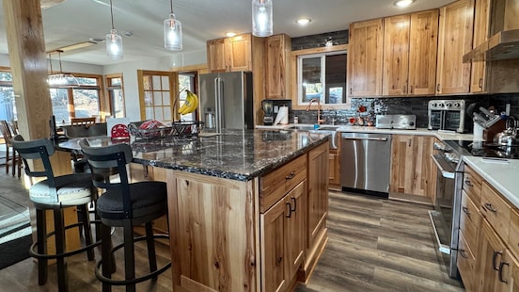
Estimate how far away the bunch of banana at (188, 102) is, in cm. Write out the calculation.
Edges: (190, 90), (182, 115)
Real size ≈ 22.3 cm
Size in the image = sqrt((190 - 182)^2 + (115 - 90)^2) = 26 px
Focal length ≈ 250 px
Depth = focal length * real size / size in the image = 250 * 22.3 / 26 = 214.4 cm
